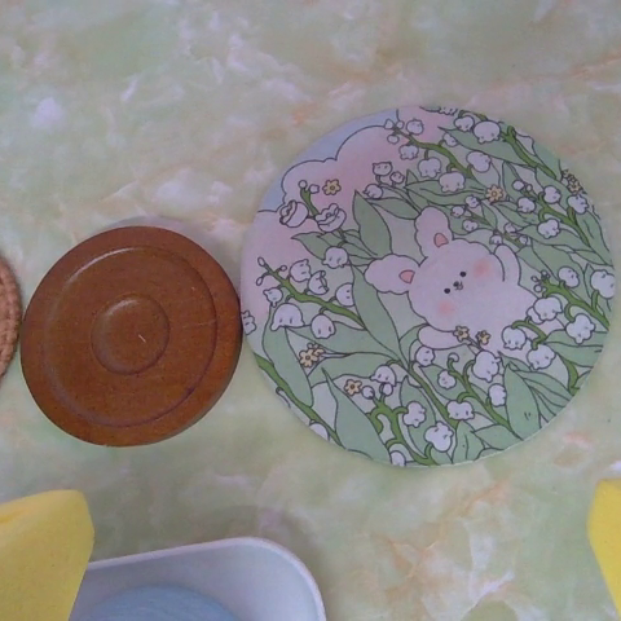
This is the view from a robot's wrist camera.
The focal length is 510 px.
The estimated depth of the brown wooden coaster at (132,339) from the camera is 247 mm.
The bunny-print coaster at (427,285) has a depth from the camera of 244 mm.
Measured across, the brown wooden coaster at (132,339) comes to 110 mm.
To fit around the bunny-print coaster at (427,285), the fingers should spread 180 mm.
